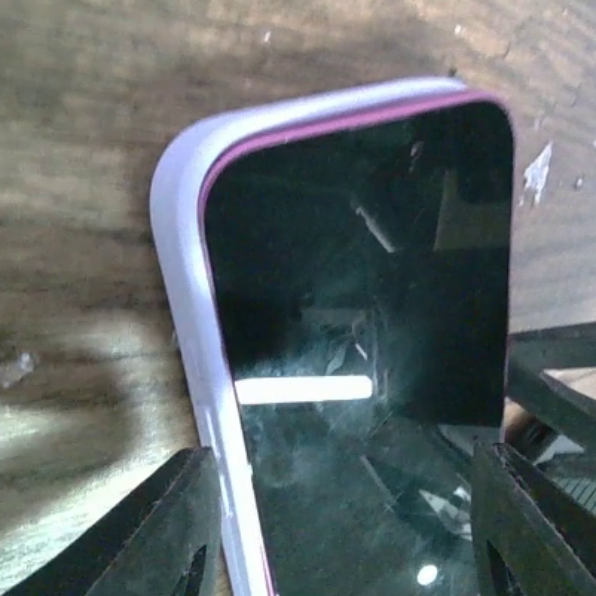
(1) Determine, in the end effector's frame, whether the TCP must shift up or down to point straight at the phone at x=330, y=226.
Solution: up
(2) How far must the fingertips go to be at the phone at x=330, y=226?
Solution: 0.042 meters
